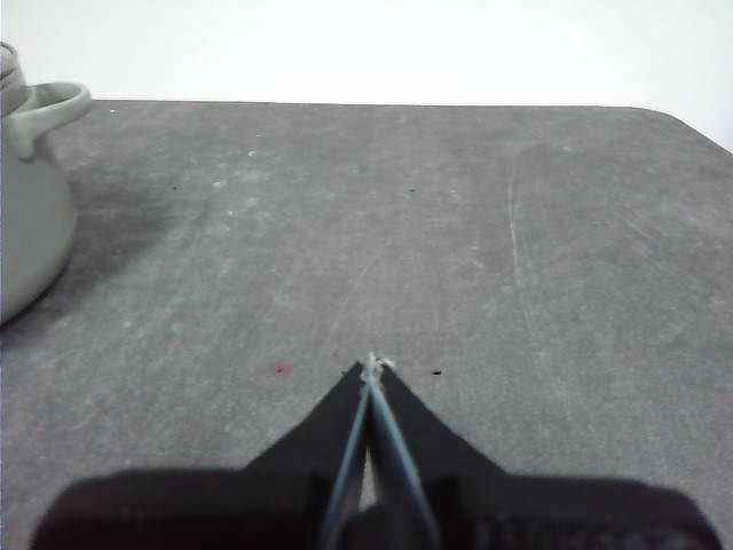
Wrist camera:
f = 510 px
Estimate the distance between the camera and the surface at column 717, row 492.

Roughly 0.234 m.

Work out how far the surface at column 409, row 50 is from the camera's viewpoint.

About 0.686 m.

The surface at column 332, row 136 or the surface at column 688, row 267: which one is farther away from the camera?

the surface at column 332, row 136

